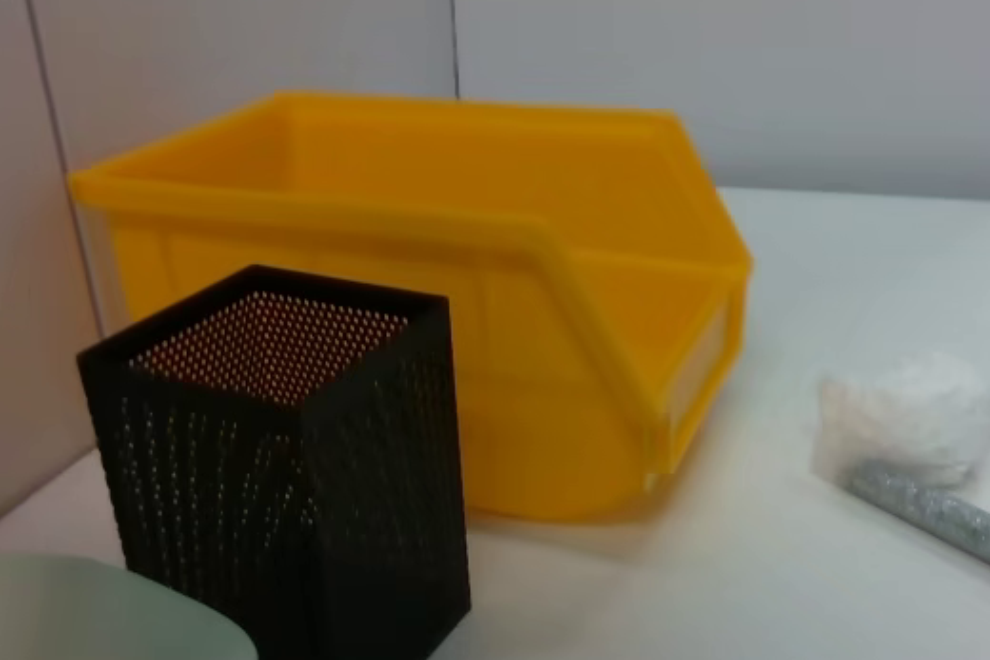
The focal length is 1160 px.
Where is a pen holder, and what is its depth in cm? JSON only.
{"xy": [275, 411], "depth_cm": 27.0}
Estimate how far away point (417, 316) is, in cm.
32.2
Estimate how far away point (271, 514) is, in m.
0.286
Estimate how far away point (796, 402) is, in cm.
48.6
